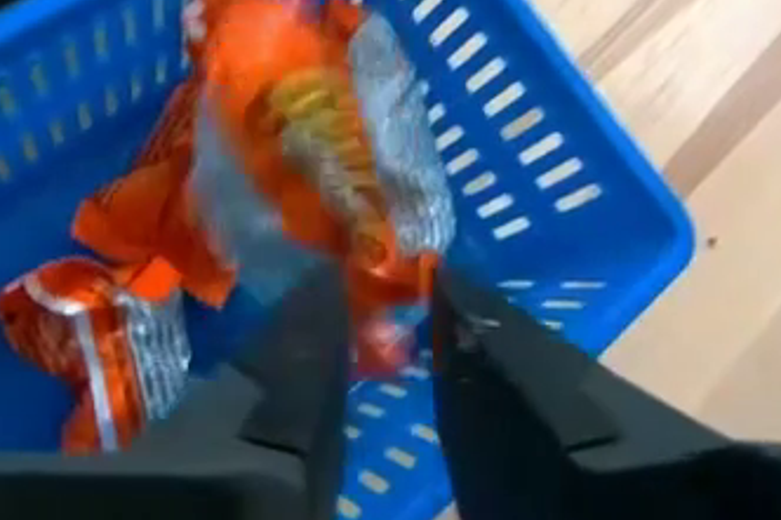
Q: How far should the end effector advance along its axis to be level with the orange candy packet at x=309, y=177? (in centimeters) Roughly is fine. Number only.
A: 5
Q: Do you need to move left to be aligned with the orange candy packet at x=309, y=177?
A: yes
